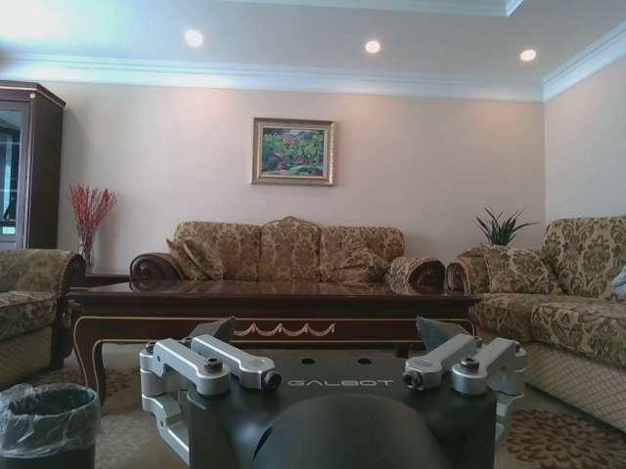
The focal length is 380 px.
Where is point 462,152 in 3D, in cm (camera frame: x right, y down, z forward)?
(154.6, -84.4, 384.0)

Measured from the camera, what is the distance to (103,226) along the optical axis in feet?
11.688

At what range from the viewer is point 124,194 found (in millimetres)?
3593

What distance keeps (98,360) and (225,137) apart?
8.599 ft

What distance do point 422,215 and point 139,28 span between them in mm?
3009

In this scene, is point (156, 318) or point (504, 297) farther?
point (504, 297)

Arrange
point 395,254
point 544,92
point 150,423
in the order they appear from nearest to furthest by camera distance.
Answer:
point 150,423
point 395,254
point 544,92

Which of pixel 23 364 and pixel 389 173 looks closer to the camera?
pixel 23 364

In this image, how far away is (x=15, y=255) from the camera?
2.127m

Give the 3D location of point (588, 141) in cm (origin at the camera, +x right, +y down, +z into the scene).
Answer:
(248.7, -85.0, 336.9)

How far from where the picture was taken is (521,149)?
388.7 cm

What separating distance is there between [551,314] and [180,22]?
326.3 cm

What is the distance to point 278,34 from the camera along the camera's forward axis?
321.3 centimetres

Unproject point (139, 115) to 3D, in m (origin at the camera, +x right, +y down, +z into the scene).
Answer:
(-1.620, -1.160, 3.646)

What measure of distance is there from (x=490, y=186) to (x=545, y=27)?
1.416 metres

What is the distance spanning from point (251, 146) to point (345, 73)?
118.9 cm

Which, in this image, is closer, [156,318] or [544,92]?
[156,318]

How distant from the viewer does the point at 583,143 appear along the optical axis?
341.8cm

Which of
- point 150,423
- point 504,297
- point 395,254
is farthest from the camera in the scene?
point 395,254

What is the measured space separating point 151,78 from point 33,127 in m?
1.112

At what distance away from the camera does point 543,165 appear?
3.892 meters

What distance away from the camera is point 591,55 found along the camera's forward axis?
10.932 feet

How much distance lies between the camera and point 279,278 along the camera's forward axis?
327.0cm
